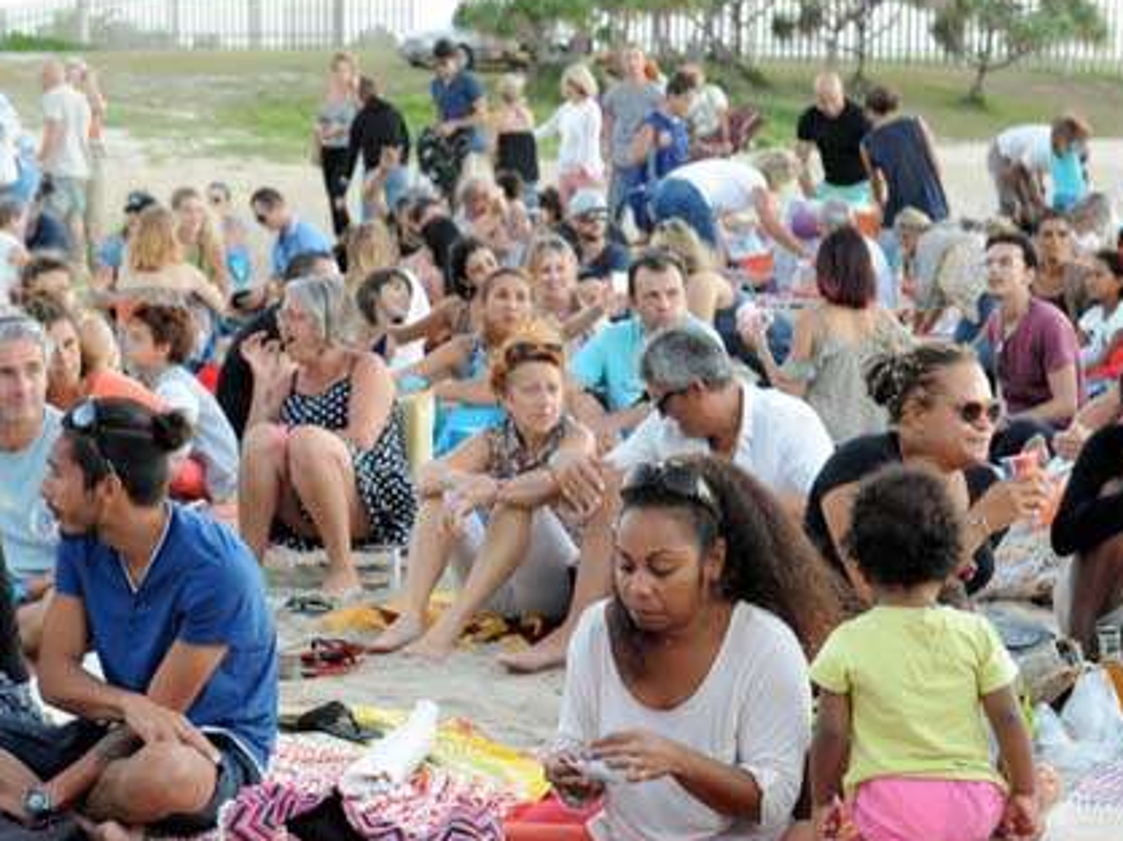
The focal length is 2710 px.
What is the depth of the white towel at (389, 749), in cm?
682.8
